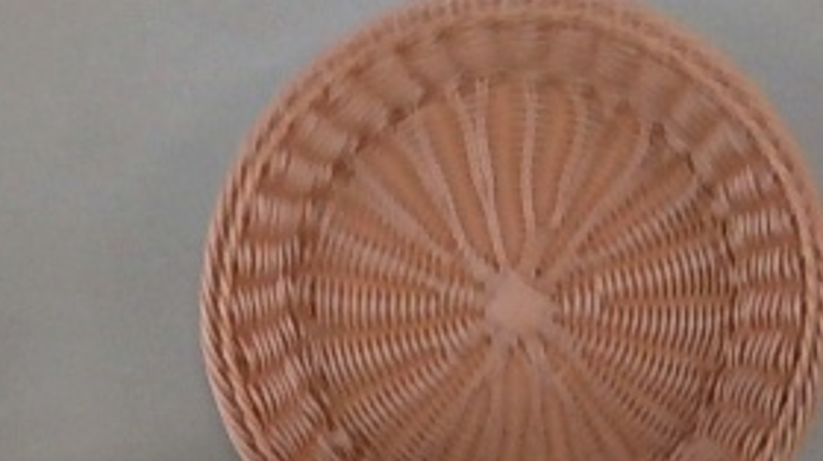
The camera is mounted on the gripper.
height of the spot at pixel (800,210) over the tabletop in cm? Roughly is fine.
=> 6
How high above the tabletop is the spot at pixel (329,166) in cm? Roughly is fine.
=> 2
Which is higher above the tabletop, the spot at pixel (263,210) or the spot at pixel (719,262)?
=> spot at pixel (263,210)
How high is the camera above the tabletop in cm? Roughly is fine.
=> 58
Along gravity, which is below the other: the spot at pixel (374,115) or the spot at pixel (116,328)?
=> spot at pixel (116,328)
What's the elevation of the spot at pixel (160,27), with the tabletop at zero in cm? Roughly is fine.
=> 0
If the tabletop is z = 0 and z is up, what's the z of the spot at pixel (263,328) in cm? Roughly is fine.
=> 3
